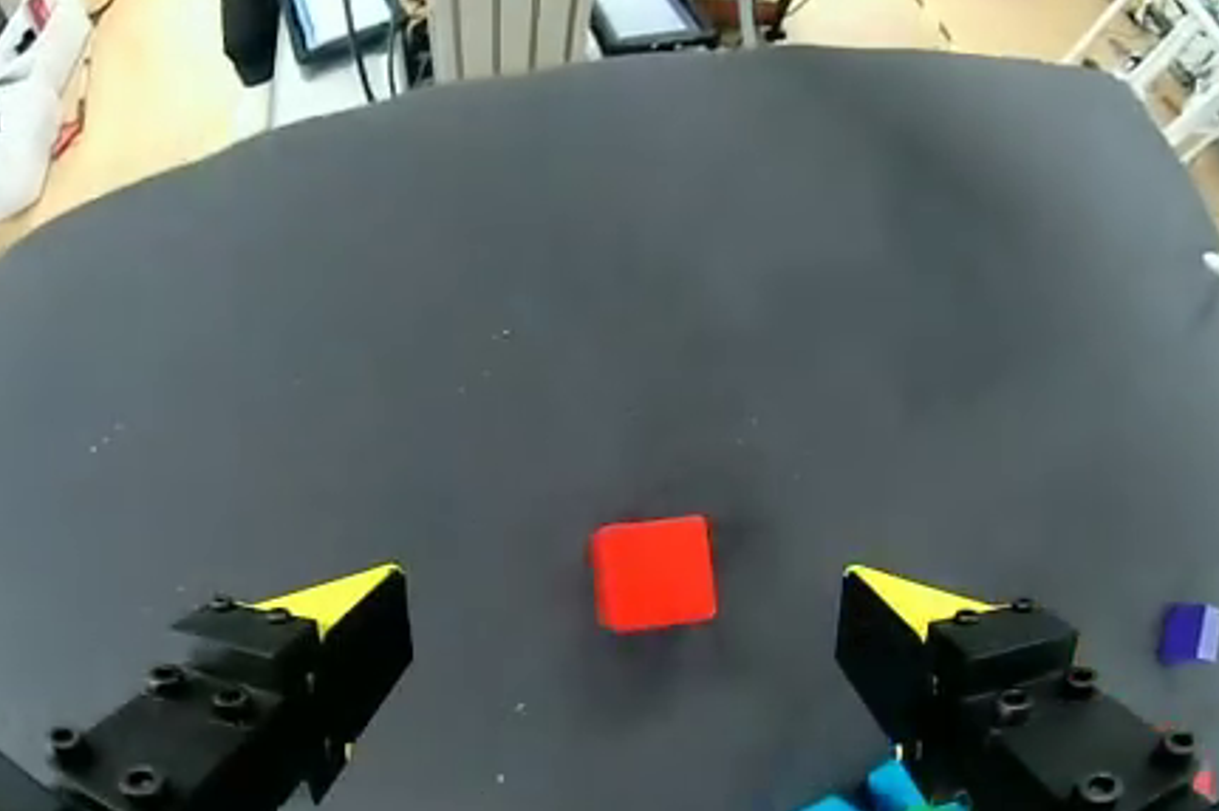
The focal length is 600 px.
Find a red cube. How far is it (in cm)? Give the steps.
Location: (657, 583)
Edges: (594, 581), (712, 568)
Size in pixels = √((712 − 594)² + (581 − 568)²) = 119 px
Actual size ≈ 3.4 cm
Distance from the camera = focal length × actual size / size in pixels = 600 × 3.4 / 119 = 17.1 cm
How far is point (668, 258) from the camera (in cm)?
23.1
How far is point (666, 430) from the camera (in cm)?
20.8
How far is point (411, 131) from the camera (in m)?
0.232
